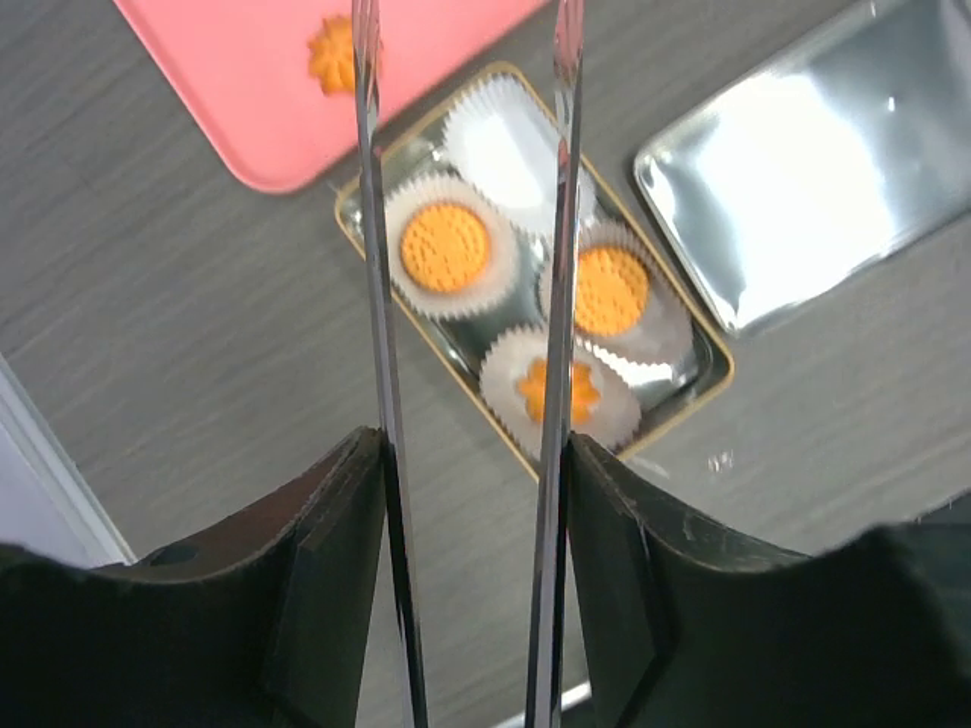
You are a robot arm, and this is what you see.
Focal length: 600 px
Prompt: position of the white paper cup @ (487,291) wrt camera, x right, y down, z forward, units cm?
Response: 0.0, -4.2, 33.2

